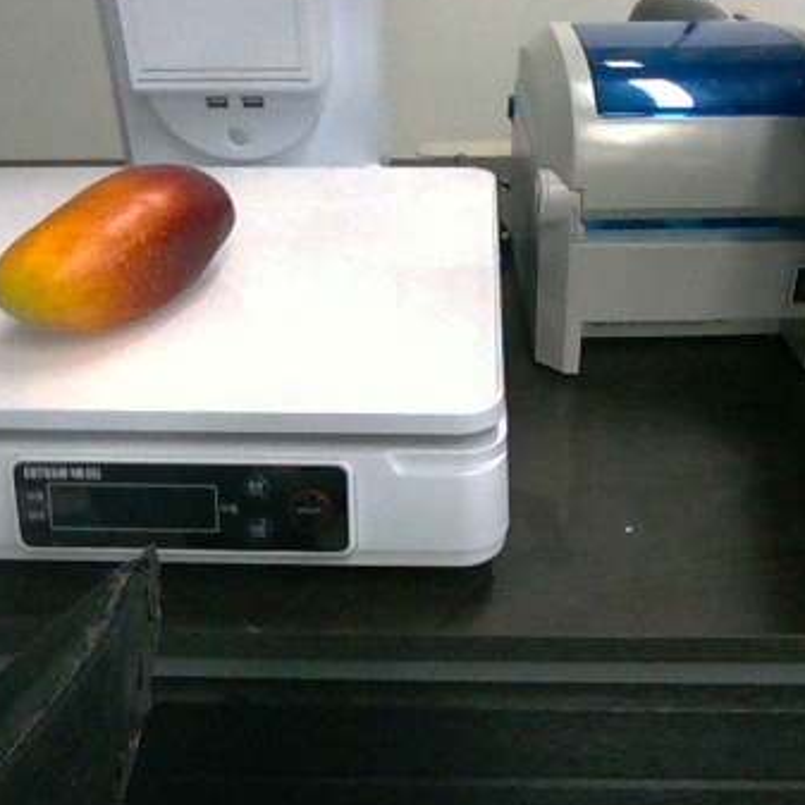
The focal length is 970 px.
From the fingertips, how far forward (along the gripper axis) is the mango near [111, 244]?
Roughly 0.289 meters.
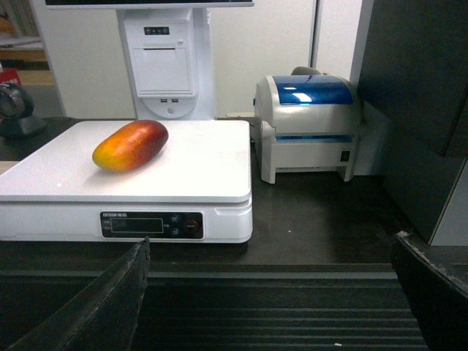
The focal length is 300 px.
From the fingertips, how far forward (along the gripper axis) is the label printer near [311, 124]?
Roughly 0.406 meters.
